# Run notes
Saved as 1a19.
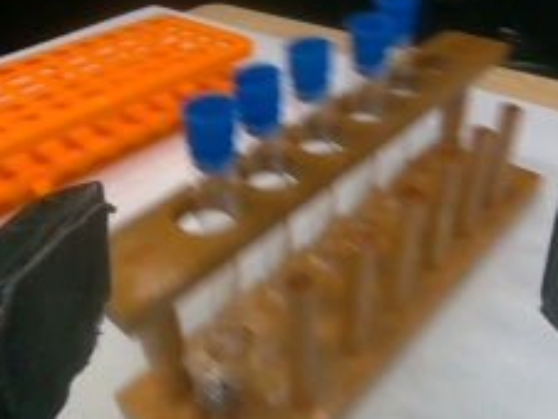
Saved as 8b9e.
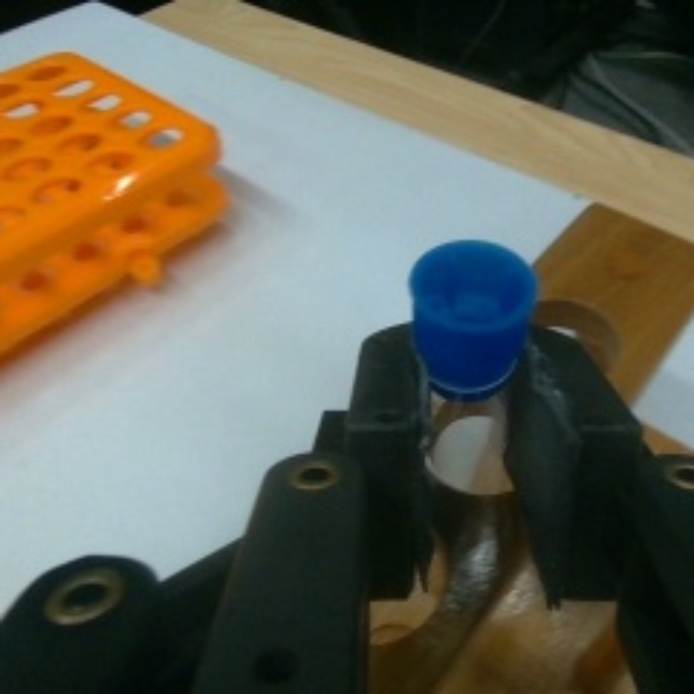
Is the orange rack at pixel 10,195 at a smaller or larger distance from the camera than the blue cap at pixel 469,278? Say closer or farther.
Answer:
Farther
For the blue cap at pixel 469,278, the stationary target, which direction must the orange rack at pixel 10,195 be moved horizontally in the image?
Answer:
Right
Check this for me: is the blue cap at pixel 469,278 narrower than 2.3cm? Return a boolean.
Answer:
True
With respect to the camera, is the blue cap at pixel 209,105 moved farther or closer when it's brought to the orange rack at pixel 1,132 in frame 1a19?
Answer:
Farther
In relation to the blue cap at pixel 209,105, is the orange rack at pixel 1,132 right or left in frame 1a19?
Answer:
Left
